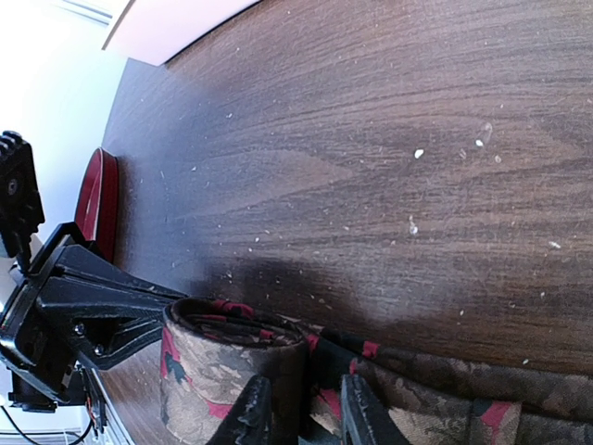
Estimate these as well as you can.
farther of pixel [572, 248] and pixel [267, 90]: pixel [267, 90]
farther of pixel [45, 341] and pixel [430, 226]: pixel [45, 341]
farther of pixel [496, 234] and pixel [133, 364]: pixel [133, 364]
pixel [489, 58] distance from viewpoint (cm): 8.4
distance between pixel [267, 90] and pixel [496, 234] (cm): 13.9
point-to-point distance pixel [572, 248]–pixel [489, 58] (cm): 6.7
